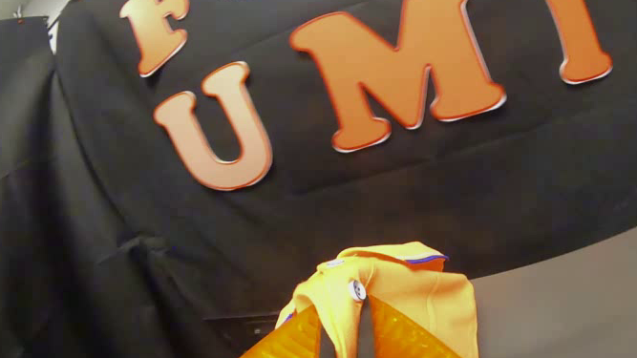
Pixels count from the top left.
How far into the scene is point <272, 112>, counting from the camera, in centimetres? approximately 70.2 centimetres
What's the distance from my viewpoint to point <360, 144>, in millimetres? approximately 682 millimetres
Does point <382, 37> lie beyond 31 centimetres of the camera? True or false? true
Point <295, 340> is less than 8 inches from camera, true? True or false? true
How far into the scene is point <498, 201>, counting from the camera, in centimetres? approximately 66.2 centimetres
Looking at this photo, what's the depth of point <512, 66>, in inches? approximately 20.7 inches
